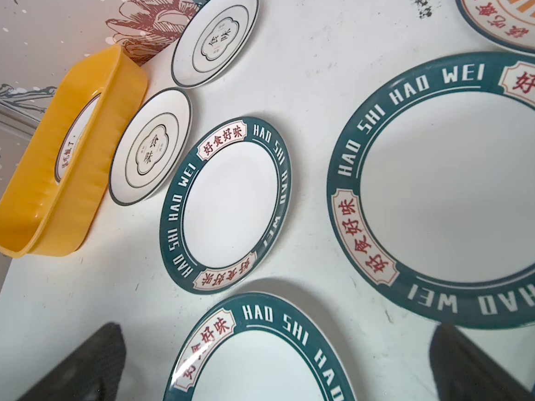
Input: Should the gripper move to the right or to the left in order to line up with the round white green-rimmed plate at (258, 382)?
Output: left
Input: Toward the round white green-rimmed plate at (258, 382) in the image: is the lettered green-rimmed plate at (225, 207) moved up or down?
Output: down
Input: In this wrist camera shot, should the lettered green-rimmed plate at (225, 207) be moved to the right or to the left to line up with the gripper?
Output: right
